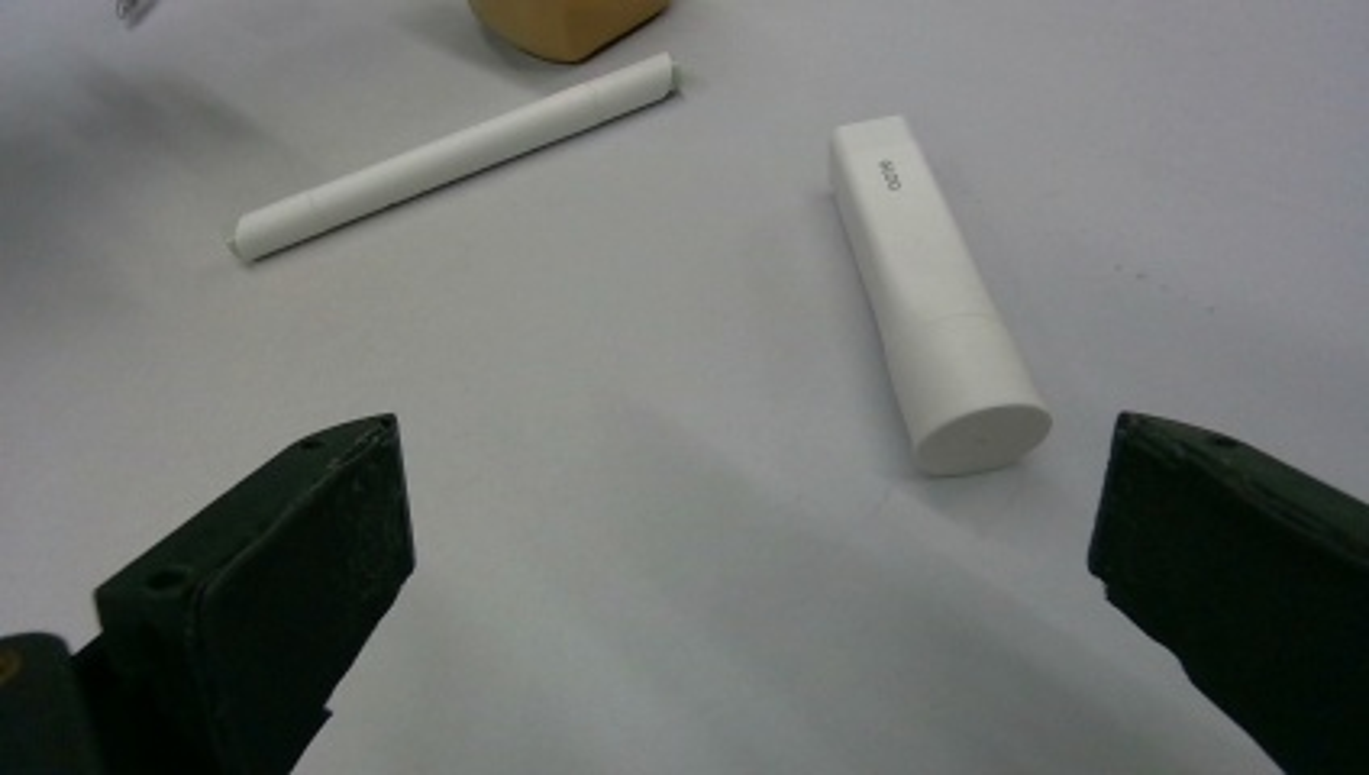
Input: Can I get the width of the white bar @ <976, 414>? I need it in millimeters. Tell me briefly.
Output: Close to 21 mm.
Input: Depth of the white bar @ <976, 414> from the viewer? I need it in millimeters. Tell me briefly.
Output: About 123 mm.
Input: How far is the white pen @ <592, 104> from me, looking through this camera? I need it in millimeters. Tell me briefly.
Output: Roughly 216 mm from the viewpoint.
